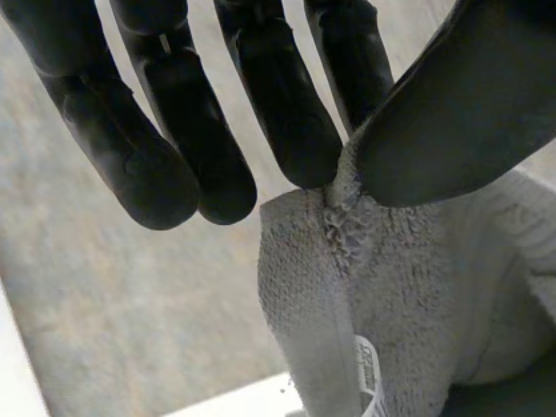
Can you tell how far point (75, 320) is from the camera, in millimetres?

589 millimetres

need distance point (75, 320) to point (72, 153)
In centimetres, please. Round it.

18 centimetres

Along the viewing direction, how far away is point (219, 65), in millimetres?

605 millimetres

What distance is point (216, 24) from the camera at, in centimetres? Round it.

61 centimetres

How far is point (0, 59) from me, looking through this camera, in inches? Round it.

23 inches

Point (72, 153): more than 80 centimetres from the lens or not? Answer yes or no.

no

